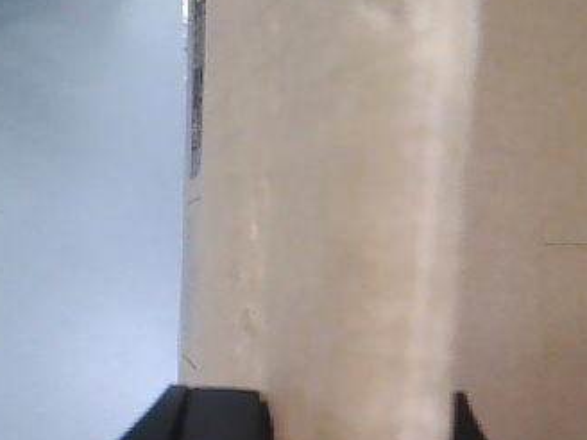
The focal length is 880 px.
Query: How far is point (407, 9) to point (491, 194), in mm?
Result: Roughly 262 mm in a straight line.
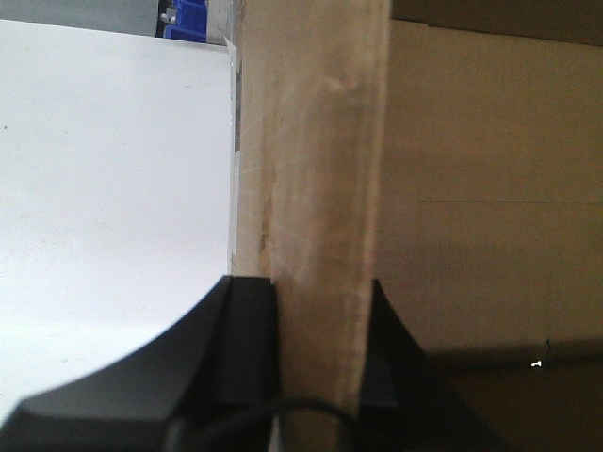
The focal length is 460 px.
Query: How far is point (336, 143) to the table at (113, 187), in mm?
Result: Roughly 548 mm in a straight line.
